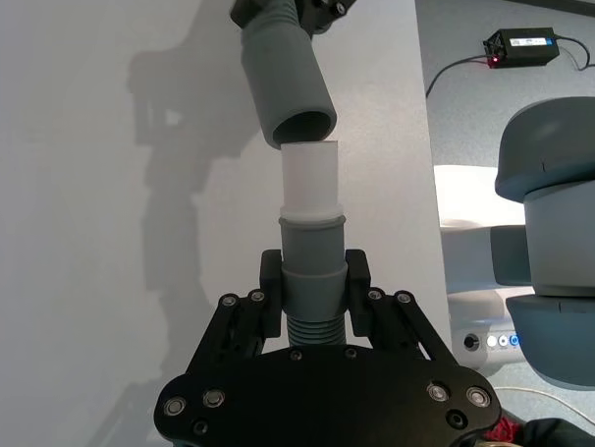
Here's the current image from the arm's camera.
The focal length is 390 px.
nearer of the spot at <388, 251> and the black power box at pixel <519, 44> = The spot at <388, 251>
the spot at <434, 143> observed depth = 116.9 centimetres
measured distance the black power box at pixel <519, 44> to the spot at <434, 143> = 46.8 centimetres
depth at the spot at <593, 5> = 146.8 centimetres
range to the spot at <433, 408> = 10.1 centimetres
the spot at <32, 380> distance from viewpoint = 19.6 centimetres
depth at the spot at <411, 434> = 9.5 centimetres
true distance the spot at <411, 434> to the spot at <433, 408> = 1.0 centimetres
